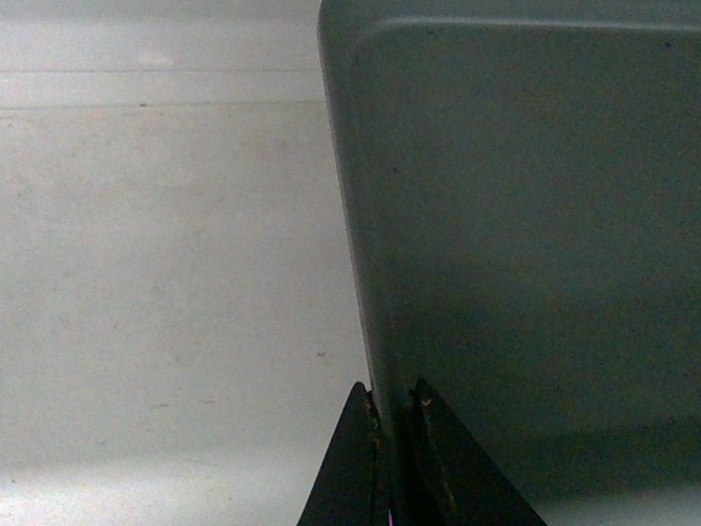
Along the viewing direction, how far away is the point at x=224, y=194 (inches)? 11
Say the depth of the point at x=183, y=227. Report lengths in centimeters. 27
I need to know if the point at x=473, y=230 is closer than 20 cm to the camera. yes
